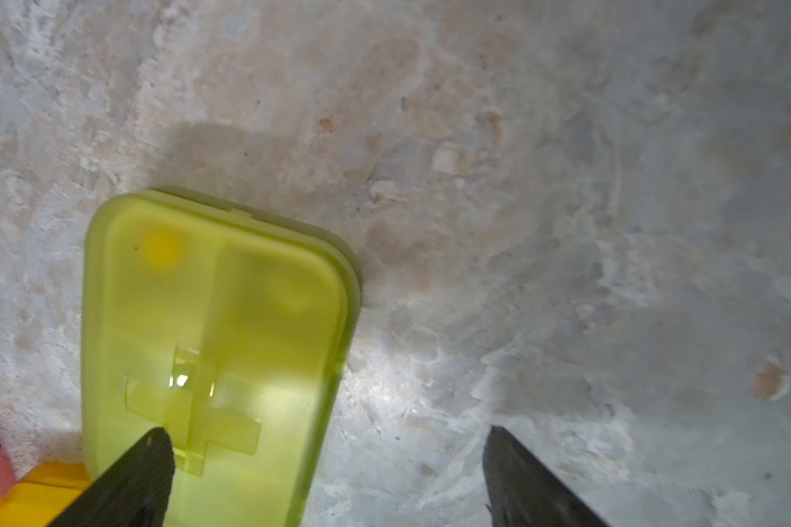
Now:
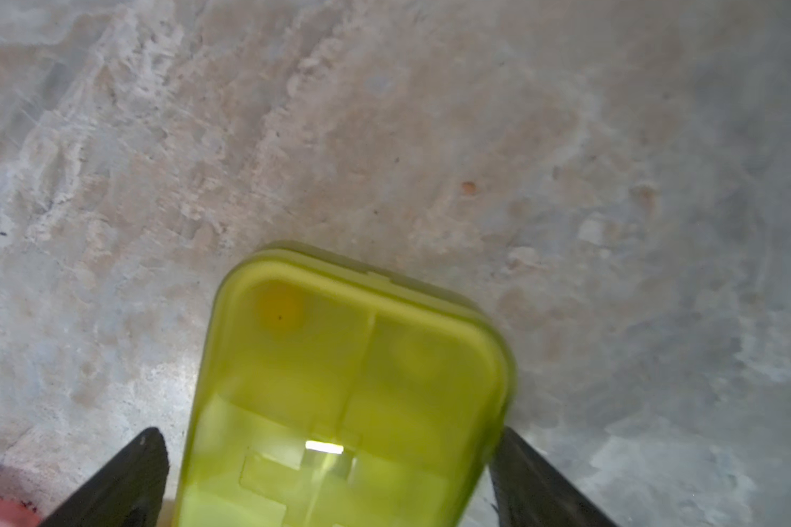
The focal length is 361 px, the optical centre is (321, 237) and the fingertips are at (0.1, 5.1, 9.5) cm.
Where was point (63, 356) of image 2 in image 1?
[3, 305]
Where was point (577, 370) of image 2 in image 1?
[448, 302]
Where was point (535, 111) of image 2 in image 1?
[377, 43]
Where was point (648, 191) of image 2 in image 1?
[493, 117]
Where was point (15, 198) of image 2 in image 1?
out of view
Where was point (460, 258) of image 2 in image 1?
[326, 194]
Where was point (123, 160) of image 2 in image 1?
[27, 119]
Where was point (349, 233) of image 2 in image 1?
[225, 176]
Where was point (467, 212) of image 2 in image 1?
[327, 148]
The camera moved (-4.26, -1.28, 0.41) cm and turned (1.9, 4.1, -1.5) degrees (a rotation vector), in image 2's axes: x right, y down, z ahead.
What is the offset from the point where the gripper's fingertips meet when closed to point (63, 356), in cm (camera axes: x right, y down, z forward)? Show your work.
Match in image 1: (3, 305)
Lens distortion: small
Corrected for the turn = (3, 305) rotated by (-1.9, -4.1, 1.5) degrees = (-51, 313)
Parallax in x = -51 - 63 = -114 px
Pixels from centre = -51 - 321 = -372 px
Depth = (focal length * move right - pixels from centre * move ahead) / parallax = (361 * (-4.26) - (-372) * 0.41) / (-114) = (-1537.86 - (-152.52)) / (-114) = -1385.34 / (-114) = 12.2 cm
Right of the camera: about -8.7 cm
Down from the camera: about 3.8 cm
From the fingertips = (right, down, depth) - fingertips = (-8.7, 3.8, 12.2) - (0.1, 5.1, 9.5) = (-8.8, -1.3, 2.7) cm
Would the fingertips close on that exact spot? no
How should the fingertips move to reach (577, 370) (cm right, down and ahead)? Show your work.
Match in image 1: (448, 302)
Lens distortion: small
Corrected for the turn = (448, 302) rotated by (-1.9, -4.1, 1.5) degrees = (419, 316)
Parallax in x = 419 - 577 = -158 px
Pixels from centre = 419 - 321 = 98 px
Depth = (focal length * move right - pixels from centre * move ahead) / parallax = (361 * (-4.26) - 98 * 0.41) / (-158) = (-1537.86 - 40.18) / (-158) = -1578.04 / (-158) = 10.0 cm
Right of the camera: about 7.1 cm
Down from the camera: about 3.4 cm
From the fingertips = (right, down, depth) - fingertips = (7.1, 3.4, 10.0) - (0.1, 5.1, 9.5) = (7.0, -1.7, 0.5) cm
Would the fingertips close on that exact spot? no
